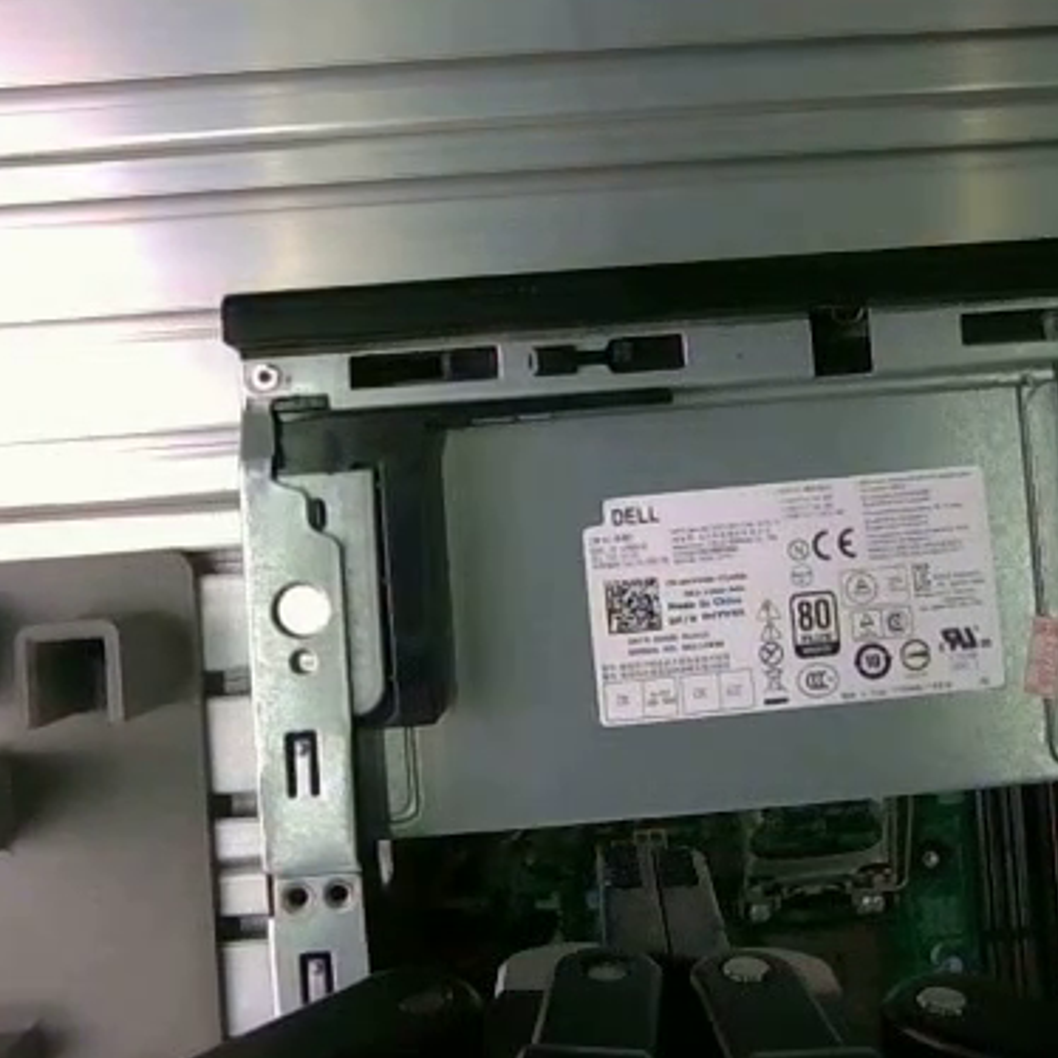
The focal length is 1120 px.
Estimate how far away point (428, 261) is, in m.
0.37
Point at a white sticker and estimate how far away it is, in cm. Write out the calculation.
Location: (762, 598)
Edges: (592, 614), (995, 577)
Apparent size = sqrt((995 - 592)**2 + (614 - 577)**2) = 405 px
Actual size ~ 7.7 cm
Distance = focal length * actual size / apparent size = 1120 * 7.7 / 405 = 21.3 cm
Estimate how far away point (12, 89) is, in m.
0.37
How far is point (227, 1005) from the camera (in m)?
0.36
